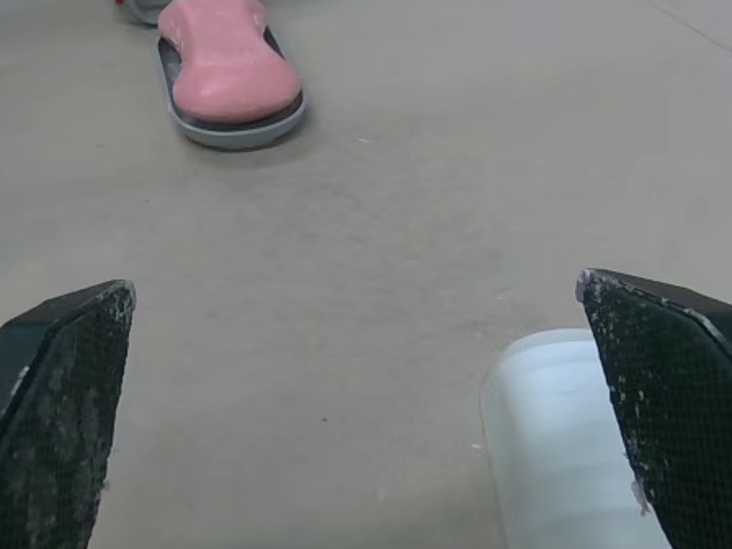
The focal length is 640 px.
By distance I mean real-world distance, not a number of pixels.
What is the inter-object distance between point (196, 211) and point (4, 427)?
0.164m

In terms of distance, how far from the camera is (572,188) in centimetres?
23.6

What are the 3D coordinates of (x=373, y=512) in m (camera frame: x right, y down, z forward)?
(0.001, 0.053, 0.149)

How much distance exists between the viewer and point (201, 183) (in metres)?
0.229

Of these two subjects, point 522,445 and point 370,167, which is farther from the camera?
point 370,167

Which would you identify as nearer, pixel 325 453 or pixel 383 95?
pixel 325 453

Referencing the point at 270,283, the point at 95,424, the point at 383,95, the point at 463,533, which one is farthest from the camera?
the point at 383,95

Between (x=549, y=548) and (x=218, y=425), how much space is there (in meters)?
0.080

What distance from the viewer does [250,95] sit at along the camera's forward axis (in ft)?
0.757

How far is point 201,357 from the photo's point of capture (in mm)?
175

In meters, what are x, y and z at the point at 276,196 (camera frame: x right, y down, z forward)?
(-0.032, -0.027, 0.225)

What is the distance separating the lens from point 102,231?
20.8 centimetres

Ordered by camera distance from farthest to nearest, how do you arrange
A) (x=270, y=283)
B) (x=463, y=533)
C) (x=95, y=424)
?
(x=270, y=283), (x=463, y=533), (x=95, y=424)

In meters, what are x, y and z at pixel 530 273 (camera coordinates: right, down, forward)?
(0.050, 0.000, 0.205)

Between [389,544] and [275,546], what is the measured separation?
25mm

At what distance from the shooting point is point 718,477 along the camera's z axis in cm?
7.4

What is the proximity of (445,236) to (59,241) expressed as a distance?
12.7cm

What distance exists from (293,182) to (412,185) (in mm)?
43

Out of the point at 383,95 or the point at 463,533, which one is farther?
the point at 383,95

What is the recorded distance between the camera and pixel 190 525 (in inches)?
5.60

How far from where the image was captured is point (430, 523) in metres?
0.148

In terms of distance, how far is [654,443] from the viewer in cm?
8.8

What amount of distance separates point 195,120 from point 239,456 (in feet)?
0.446
